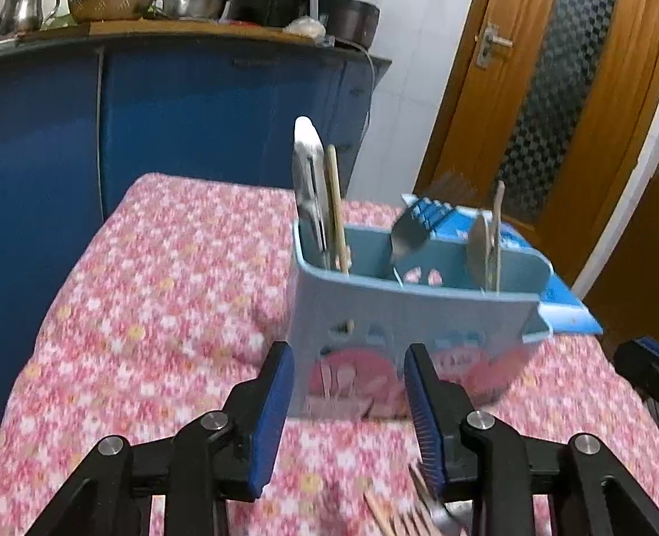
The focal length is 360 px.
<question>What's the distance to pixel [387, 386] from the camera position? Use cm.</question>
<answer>21.0</answer>
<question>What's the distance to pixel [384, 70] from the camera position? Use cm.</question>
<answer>135.5</answer>
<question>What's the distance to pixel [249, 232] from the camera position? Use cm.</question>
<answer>38.6</answer>
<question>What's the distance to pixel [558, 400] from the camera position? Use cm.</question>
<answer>26.2</answer>
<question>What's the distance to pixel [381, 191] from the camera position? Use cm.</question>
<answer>162.3</answer>
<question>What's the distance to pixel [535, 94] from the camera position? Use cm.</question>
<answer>109.2</answer>
